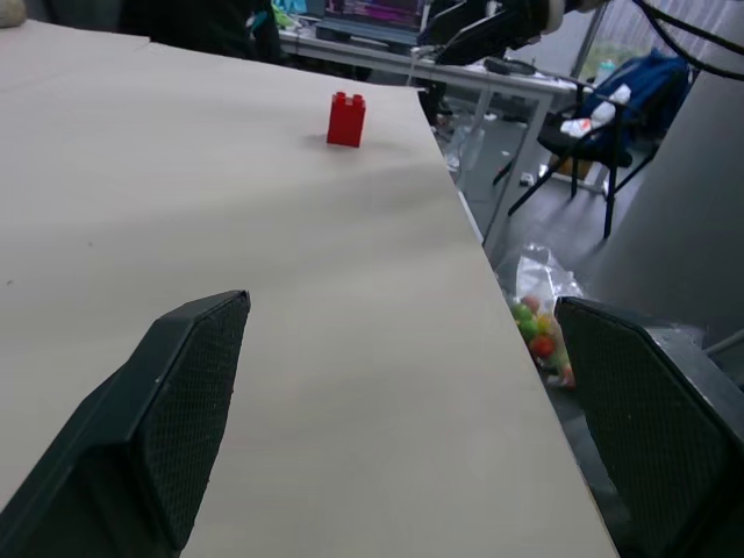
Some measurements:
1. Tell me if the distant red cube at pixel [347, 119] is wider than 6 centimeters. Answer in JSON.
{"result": false}
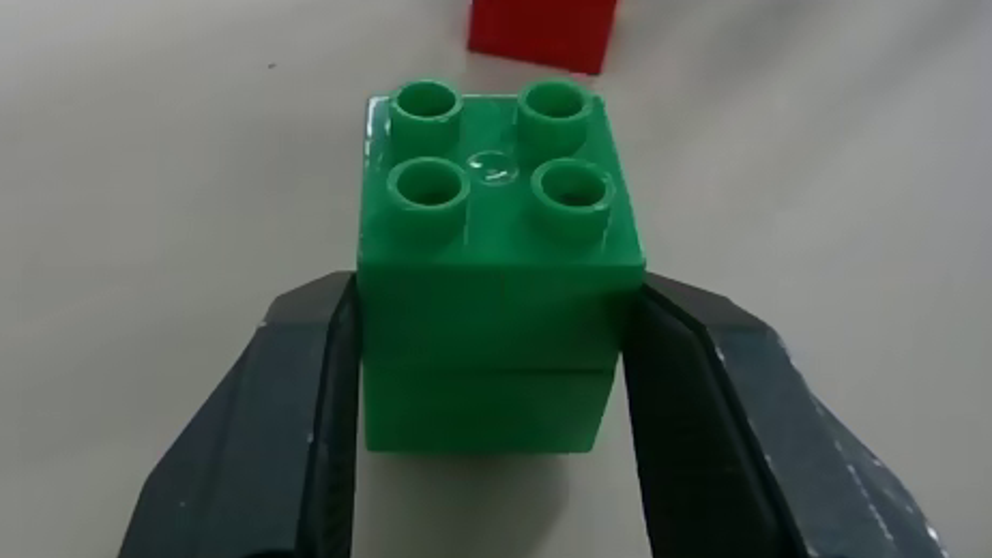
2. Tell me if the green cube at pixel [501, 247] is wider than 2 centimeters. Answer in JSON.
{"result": true}
